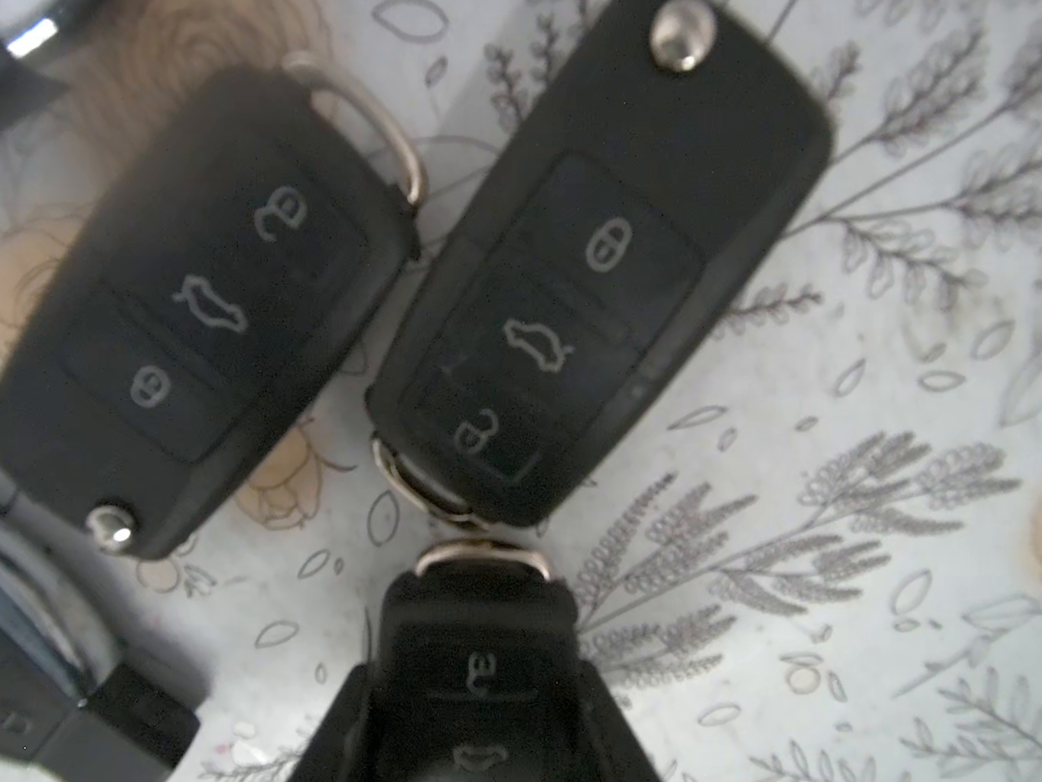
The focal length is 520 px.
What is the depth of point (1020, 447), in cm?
8.4
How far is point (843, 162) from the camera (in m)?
0.07
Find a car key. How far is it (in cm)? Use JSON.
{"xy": [230, 268], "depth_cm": 6.3}
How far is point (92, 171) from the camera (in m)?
0.08
